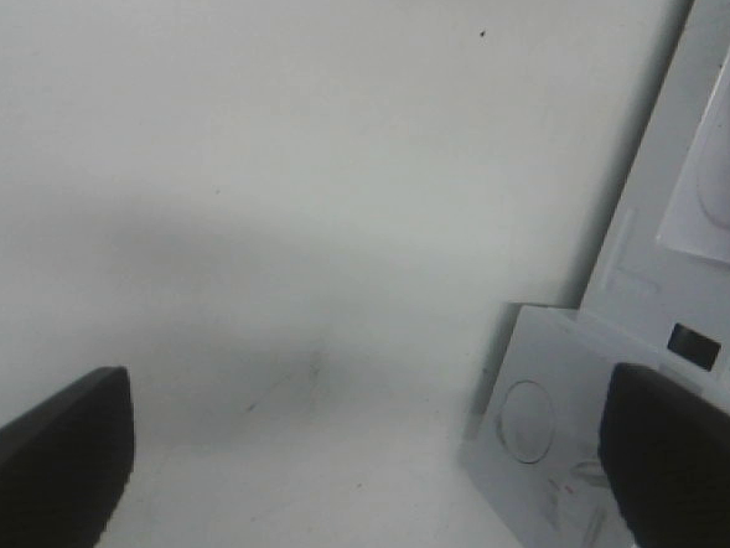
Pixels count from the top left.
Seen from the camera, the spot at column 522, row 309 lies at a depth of 11.8 inches.
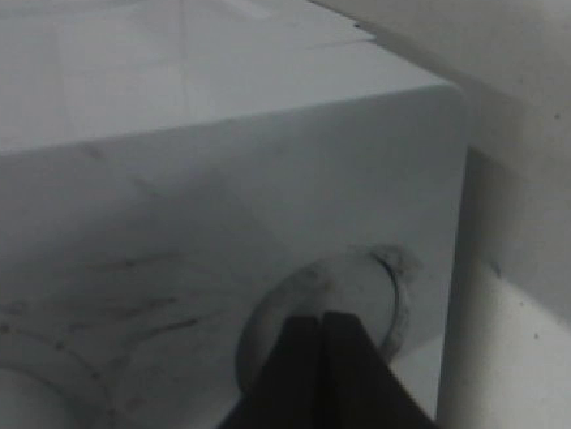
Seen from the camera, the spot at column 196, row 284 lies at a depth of 4.0 inches.
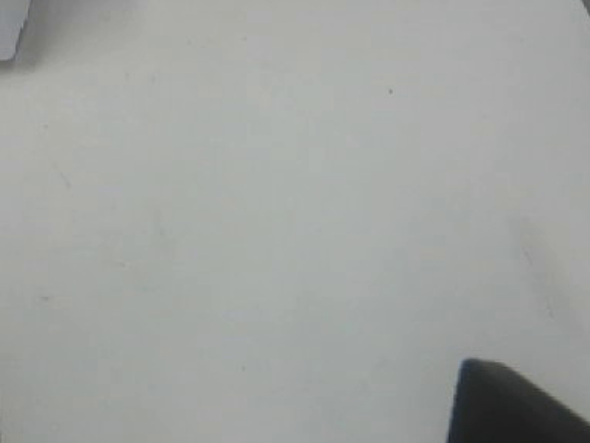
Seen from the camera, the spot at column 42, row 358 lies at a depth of 15.3 inches.
